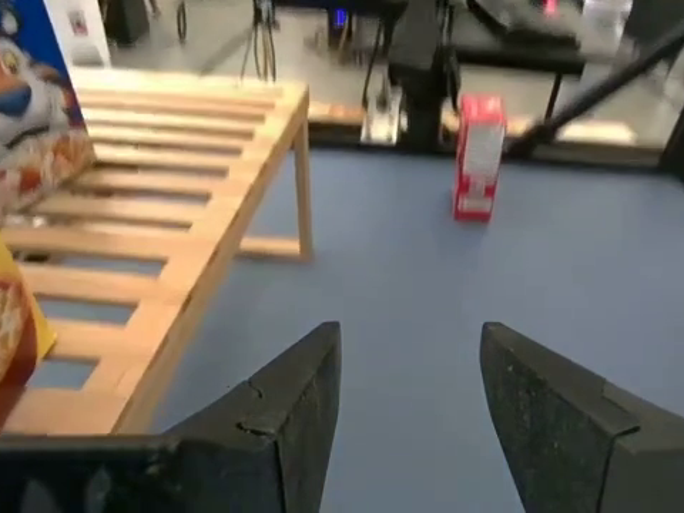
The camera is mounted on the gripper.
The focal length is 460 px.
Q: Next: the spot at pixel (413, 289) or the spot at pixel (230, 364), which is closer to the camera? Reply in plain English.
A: Weighing the spot at pixel (413, 289) against the spot at pixel (230, 364) for camera distance, the nearer is the spot at pixel (230, 364).
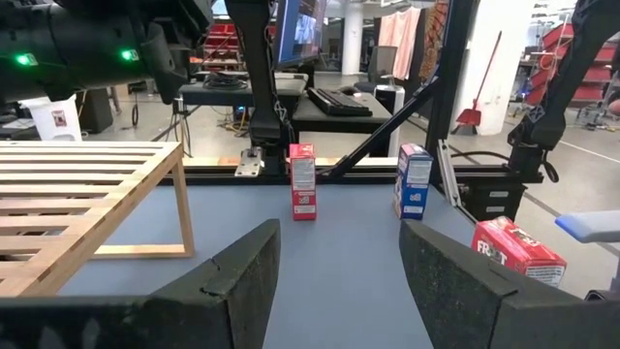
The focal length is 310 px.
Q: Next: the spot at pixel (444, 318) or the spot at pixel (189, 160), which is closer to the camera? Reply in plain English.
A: Weighing the spot at pixel (444, 318) against the spot at pixel (189, 160) for camera distance, the nearer is the spot at pixel (444, 318).
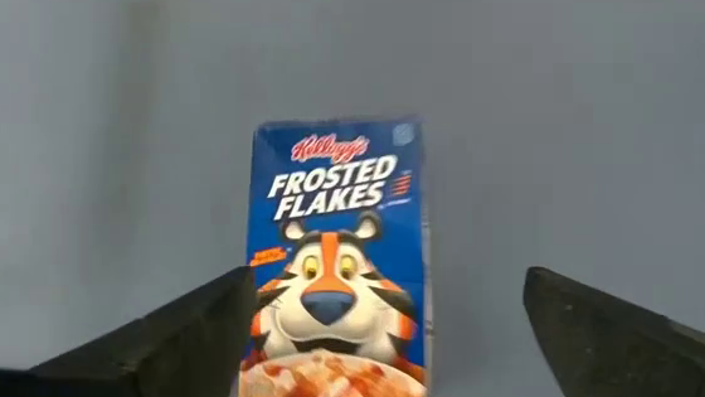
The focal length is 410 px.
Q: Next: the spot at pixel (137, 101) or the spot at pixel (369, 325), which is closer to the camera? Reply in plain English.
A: Weighing the spot at pixel (137, 101) against the spot at pixel (369, 325) for camera distance, the nearer is the spot at pixel (369, 325).
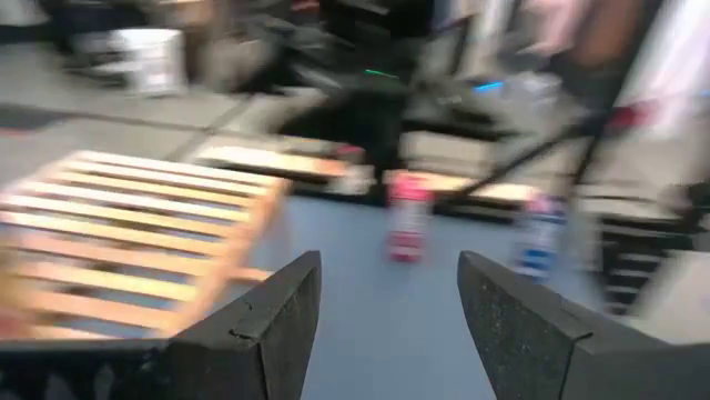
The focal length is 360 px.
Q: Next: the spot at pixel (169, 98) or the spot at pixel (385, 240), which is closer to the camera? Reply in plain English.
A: Weighing the spot at pixel (169, 98) against the spot at pixel (385, 240) for camera distance, the nearer is the spot at pixel (385, 240).
